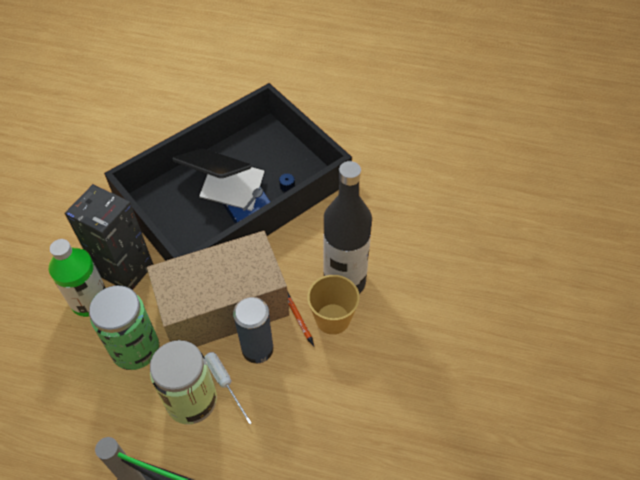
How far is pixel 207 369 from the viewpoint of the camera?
0.994 m

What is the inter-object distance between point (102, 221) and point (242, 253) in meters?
0.225

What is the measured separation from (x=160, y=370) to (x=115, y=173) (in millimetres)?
454

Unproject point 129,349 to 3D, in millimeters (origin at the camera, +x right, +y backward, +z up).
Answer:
(-293, -1050, -168)

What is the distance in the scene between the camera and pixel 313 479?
1014 millimetres

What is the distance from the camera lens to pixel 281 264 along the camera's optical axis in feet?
4.035

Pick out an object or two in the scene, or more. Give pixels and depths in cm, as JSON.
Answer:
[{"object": "bottle", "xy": [347, 230], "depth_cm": 102.8}]

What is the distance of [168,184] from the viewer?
133.3 cm

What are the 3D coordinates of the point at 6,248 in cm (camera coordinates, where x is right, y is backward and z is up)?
(-57.5, -125.2, -1.6)

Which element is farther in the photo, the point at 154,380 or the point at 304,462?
the point at 304,462

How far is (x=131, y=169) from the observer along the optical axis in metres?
1.281

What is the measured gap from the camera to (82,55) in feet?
5.095

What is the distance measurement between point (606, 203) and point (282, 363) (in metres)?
0.693

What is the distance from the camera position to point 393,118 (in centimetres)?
143.6

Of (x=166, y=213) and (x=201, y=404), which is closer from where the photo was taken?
(x=201, y=404)

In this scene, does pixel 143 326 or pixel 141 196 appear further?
pixel 141 196

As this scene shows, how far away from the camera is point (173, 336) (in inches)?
42.62

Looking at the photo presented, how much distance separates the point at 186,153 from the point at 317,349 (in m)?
0.467
